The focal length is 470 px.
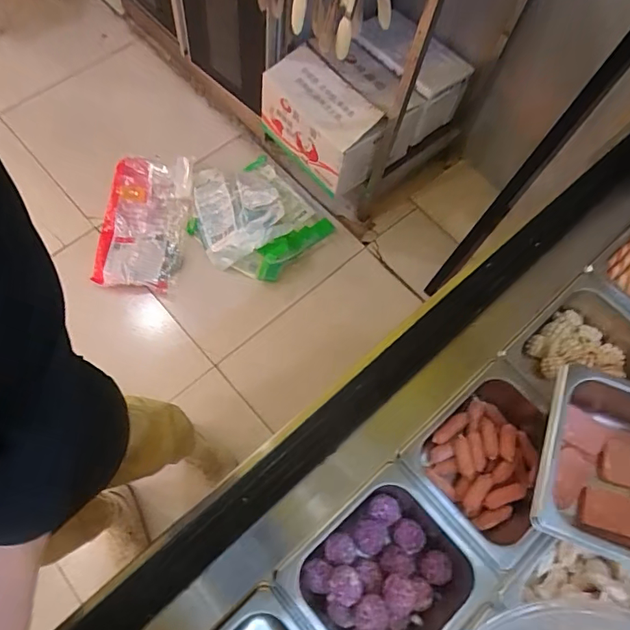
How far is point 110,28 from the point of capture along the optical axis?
6.163ft

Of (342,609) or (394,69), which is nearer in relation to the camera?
(342,609)

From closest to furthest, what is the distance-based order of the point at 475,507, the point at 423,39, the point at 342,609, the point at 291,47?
the point at 342,609
the point at 475,507
the point at 423,39
the point at 291,47

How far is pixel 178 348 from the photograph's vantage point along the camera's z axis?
132.1 centimetres

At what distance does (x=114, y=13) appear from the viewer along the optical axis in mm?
1876

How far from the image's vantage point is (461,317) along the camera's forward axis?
1.859ft

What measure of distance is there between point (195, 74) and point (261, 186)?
62.0 centimetres

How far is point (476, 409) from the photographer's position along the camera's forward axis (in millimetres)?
580

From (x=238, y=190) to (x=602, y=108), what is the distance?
0.891 metres

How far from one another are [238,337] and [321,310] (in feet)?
0.858

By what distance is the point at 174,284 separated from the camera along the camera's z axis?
1.372 metres

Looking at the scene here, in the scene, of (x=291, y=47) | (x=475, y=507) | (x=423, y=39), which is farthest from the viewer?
(x=291, y=47)

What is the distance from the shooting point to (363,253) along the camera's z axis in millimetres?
1454

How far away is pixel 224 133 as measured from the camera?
172.6 cm

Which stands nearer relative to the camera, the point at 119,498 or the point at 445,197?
the point at 119,498

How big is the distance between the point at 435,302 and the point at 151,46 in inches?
69.04

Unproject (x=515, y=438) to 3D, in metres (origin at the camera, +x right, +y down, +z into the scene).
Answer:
(0.235, 0.147, 0.563)

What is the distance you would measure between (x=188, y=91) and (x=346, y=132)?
0.841 m

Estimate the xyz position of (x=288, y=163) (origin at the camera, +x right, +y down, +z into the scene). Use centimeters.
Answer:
(-9.1, -48.5, 155.5)

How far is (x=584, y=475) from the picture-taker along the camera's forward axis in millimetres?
504

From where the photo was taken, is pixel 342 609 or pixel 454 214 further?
pixel 454 214

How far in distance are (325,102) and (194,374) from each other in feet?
2.670

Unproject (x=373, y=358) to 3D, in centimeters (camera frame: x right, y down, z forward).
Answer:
(6.5, 5.2, 54.4)
